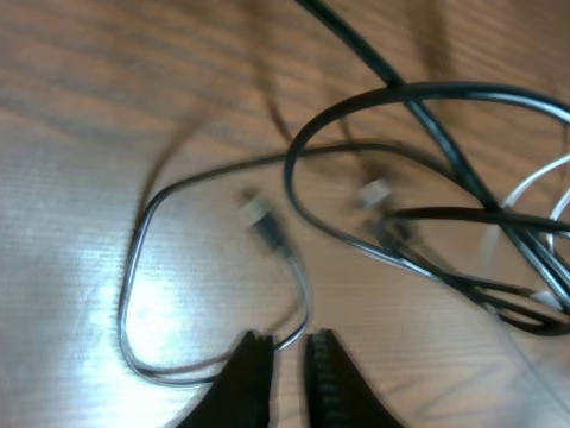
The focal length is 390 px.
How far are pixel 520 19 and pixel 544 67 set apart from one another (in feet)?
0.147

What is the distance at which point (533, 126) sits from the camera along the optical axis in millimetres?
292

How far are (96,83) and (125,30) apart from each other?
0.027m

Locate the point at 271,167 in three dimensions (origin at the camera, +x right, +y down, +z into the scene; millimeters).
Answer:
(-8, -27, 221)

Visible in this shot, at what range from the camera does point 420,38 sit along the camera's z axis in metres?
0.228

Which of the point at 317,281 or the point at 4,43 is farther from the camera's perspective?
the point at 317,281

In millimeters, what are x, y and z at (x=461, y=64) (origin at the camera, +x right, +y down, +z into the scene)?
(114, -96, 246)

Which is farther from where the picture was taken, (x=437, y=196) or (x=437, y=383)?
(x=437, y=383)

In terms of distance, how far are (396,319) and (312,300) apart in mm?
85

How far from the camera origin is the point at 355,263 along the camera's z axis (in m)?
0.272

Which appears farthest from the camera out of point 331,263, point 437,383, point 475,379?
point 475,379

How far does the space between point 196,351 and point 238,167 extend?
12.3 cm

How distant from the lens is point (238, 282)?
24.1cm

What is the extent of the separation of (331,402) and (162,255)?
167mm

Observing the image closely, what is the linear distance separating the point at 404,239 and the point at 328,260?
0.063 m

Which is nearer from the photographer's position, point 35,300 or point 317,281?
point 35,300

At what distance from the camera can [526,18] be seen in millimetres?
253

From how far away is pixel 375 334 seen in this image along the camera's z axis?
1.013 ft

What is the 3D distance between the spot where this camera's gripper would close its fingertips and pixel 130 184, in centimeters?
13.6

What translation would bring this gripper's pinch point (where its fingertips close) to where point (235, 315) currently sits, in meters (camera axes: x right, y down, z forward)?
(-0.032, 0.032, 0.154)

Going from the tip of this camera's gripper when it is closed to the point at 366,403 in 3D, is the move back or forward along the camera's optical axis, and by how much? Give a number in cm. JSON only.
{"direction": "back", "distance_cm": 3.5}

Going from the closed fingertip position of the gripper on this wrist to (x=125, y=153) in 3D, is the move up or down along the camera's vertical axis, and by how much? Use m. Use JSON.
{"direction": "up", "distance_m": 0.063}

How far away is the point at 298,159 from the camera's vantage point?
0.226 m

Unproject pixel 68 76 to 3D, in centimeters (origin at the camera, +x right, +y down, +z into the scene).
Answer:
(-9.5, -6.0, 16.9)

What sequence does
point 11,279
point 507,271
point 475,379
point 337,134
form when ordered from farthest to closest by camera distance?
1. point 475,379
2. point 507,271
3. point 337,134
4. point 11,279

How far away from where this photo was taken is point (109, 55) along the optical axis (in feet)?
0.564

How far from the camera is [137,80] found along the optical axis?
0.180 metres
